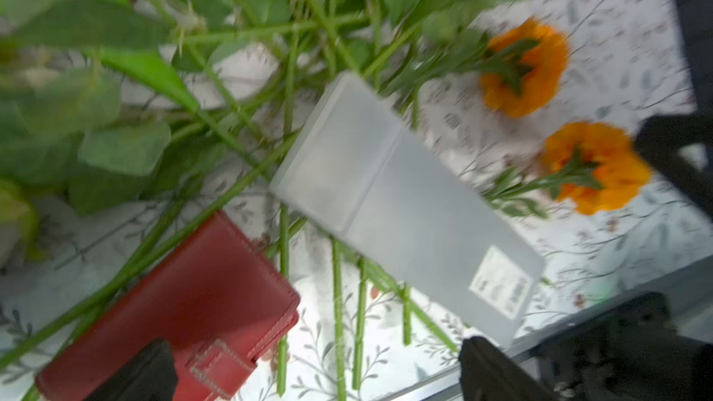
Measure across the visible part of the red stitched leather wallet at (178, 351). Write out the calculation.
Physical span ≈ 7.2 cm
Opposite edges: (126, 294), (220, 397)
Apparent span = √((220 - 126)² + (397 - 294)²) = 139 px
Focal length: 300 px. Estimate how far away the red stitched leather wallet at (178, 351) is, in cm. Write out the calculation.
Depth = focal length · physical span / apparent span = 300 · 7.2 / 139 = 15.5 cm
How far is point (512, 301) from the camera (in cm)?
21.3
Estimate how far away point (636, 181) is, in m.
0.235
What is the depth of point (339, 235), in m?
0.162
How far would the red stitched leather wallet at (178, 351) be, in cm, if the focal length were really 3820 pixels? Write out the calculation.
Depth = focal length · physical span / apparent span = 3820 · 7.2 / 139 = 197.9 cm
